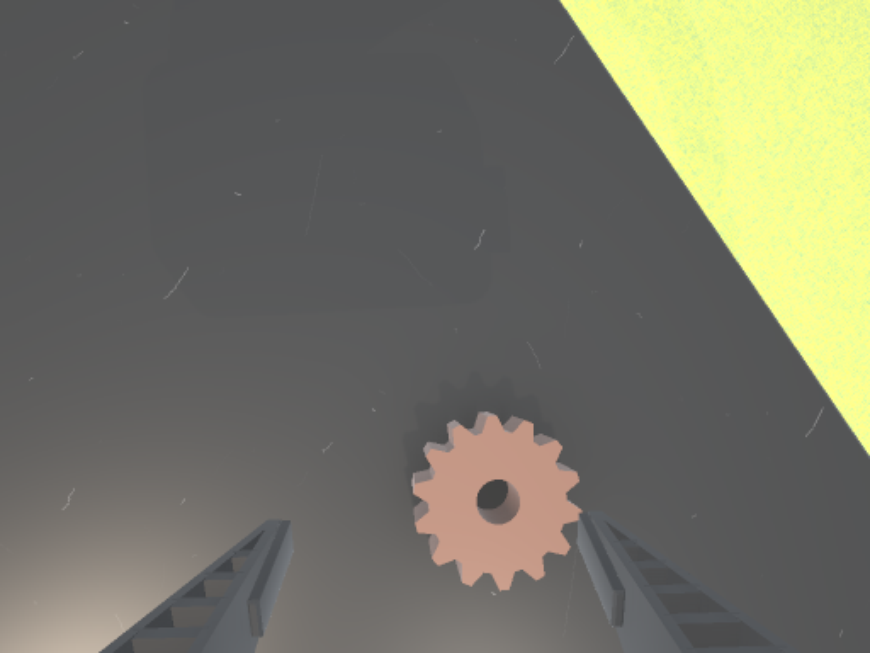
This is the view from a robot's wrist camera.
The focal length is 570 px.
How far left/right must the TCP travel to sit in line with the gear, in centimetres? Answer in a sentence.
Answer:
The left/right gap between the gripper fingers and the gear measures 2.3 centimetres to the right.
how far do I still have to push forward to be even with the gear
Use centimetres. Answer in a sentence.
Answer:
The gripper's remaining advance to be level with the gear is 6.3 centimetres.
What horizontal-and-vertical displacement aligns the gripper with pixel column 627, row 293, in centimetres? Answer in a sentence.
Answer:
The end effector points straight at pixel column 627, row 293 after shifting 7.3 centimetres to the right and 2.4 centimetres up.
